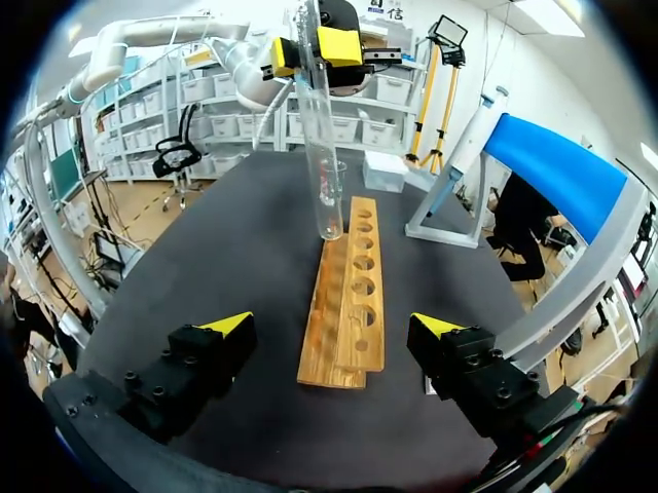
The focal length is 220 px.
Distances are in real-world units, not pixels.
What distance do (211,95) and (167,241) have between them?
204.3 cm

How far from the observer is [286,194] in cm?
47.8

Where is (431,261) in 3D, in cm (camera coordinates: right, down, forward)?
(16.9, 3.7, 34.6)

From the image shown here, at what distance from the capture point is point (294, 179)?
0.55m

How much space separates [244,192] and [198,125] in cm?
194.5

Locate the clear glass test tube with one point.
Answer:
(320,155)

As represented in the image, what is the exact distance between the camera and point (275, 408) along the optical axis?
0.520 feet

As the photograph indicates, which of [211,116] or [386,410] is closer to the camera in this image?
[386,410]

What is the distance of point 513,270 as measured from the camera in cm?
115.7

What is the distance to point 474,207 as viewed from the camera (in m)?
2.22

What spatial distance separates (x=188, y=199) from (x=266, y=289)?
2.12m

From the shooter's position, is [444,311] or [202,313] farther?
[444,311]

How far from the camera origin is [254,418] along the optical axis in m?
0.15

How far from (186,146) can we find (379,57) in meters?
1.89

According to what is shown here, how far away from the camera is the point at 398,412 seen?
0.16 meters

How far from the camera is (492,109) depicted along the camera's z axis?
181 mm

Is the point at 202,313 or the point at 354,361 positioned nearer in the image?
the point at 354,361

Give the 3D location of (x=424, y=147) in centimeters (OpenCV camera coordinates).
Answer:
(99.8, -101.9, 208.1)
